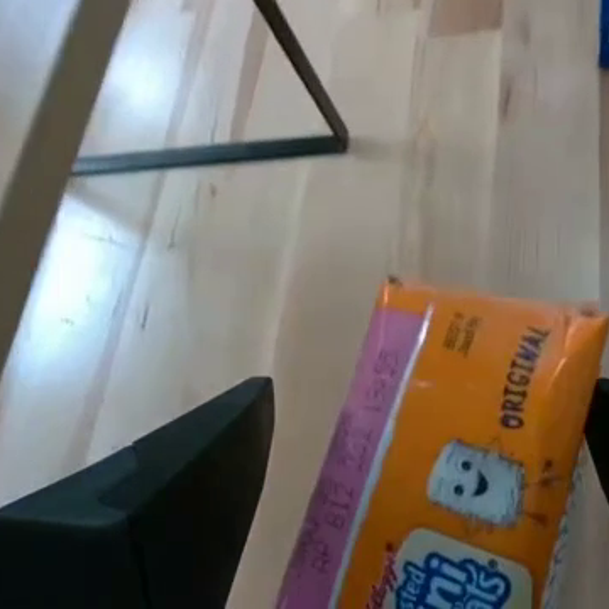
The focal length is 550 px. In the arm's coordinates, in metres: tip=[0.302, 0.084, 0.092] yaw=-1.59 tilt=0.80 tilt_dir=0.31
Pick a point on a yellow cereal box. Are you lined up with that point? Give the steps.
Yellow cereal box: at (428, 533)
Where the gripper would land, going straight down: (436, 404)
Error right in the image ≈ 0.001 m
Error up in the image ≈ -0.024 m
Image right, in the arm's axes = (cos(yaw), sin(yaw)) = (cos(-1.59), sin(-1.59)) = (-0.019, -1.000)
Image up, in the arm's axes = (-sin(yaw), cos(yaw)) = (1.000, -0.019)
Move = error right · image right + error up · image up = 0.001 · (-0.019, -1.000) + (-0.024) · (1.000, -0.019) = (-0.024, -0.001) m
Goal = tip + move = (0.302, 0.084) + (-0.024, -0.001) = (0.278, 0.083) m
Distance to move = √((-0.024)² + (-0.001)²) = 0.024 m
Lined up (within 0.02 m)? 0.024 ≥ 0.02, so no
